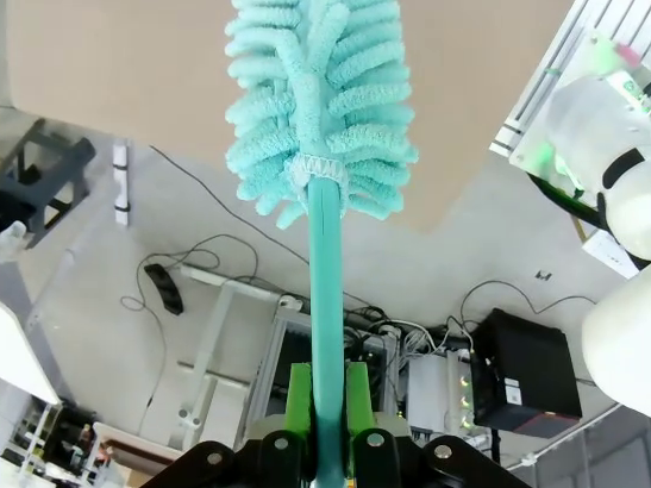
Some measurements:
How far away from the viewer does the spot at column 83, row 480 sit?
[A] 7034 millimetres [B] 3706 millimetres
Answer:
B
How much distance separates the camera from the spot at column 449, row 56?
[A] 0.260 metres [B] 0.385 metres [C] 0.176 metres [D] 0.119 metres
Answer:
B
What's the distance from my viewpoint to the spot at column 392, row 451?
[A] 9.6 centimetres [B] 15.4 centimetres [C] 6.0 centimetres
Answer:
A
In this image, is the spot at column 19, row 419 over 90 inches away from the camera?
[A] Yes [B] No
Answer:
A
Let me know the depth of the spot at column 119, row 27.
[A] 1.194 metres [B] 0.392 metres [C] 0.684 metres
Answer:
B
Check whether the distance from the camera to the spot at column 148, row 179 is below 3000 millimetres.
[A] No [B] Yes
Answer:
B
